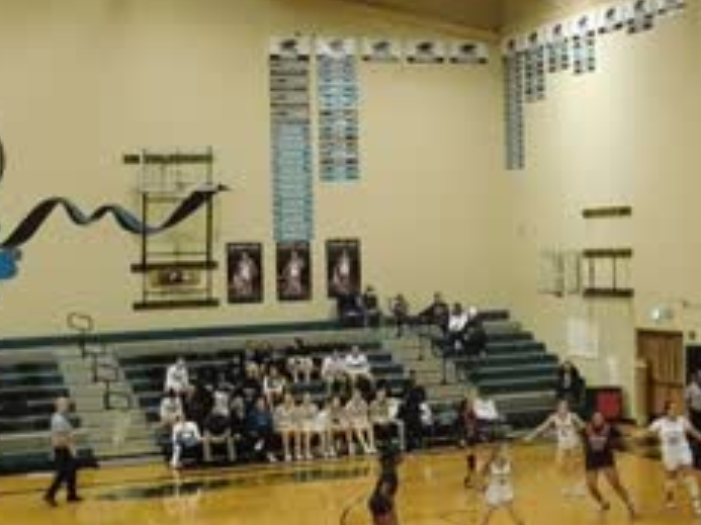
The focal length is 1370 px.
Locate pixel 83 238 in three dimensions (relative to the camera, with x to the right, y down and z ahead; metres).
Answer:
(-5.06, -0.45, 26.22)

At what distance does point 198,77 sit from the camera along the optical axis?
27.1 m

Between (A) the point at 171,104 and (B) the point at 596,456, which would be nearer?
(B) the point at 596,456

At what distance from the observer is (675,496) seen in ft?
57.7

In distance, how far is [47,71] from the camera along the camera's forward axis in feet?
85.8

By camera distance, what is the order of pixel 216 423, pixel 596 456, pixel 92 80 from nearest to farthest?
pixel 596 456 < pixel 216 423 < pixel 92 80

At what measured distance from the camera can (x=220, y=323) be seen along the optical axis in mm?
26971

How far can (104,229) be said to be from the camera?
26.4 meters

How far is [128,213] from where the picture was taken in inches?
1045

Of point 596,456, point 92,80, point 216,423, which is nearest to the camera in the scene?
point 596,456

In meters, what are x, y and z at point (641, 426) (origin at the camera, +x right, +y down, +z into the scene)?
(5.13, 2.89, 23.94)

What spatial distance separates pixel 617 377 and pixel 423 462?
4738mm

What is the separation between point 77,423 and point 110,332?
3316 mm

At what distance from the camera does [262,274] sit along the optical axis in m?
27.3

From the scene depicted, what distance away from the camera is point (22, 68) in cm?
2599

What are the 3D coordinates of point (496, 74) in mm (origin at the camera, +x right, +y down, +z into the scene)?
(3073, -3955, 28943)

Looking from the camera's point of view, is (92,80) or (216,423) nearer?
(216,423)

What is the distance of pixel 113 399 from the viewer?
2415 centimetres

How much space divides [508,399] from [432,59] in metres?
7.51

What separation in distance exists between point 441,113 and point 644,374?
7717 millimetres

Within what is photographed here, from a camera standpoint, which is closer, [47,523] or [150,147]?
[47,523]

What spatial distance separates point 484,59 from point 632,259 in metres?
6.80

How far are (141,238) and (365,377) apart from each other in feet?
17.5
